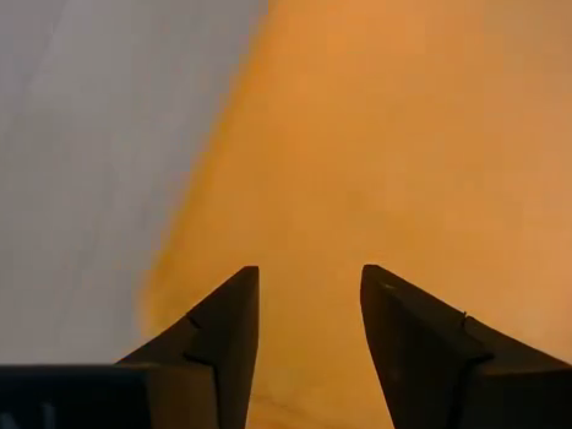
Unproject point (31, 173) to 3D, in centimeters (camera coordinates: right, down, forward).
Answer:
(-9.9, -1.6, 14.9)

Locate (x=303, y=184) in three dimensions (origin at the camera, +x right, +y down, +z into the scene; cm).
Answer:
(0.6, -1.2, 15.5)

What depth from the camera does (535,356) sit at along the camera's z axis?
61 millimetres

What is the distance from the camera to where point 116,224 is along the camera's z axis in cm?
15.0

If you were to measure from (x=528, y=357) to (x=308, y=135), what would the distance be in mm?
114

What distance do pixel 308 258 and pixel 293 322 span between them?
0.082ft

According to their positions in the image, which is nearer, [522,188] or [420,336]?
[420,336]

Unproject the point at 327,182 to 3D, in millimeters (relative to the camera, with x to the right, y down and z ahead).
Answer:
(16, -13, 156)

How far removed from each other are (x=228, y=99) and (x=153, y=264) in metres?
0.071

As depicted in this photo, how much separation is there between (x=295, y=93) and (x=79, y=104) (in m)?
0.086

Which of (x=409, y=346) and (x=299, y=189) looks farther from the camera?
(x=299, y=189)

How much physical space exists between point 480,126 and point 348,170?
2.32 inches

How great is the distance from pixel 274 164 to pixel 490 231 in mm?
90

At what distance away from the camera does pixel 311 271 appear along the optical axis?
152 mm

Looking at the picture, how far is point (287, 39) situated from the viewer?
16.1 centimetres

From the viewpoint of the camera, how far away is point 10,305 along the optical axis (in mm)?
143

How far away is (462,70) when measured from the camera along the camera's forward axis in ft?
0.549

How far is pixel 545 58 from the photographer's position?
17.1 cm

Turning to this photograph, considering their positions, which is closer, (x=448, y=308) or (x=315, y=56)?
(x=448, y=308)

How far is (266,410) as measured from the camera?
0.145 meters

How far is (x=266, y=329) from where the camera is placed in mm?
148
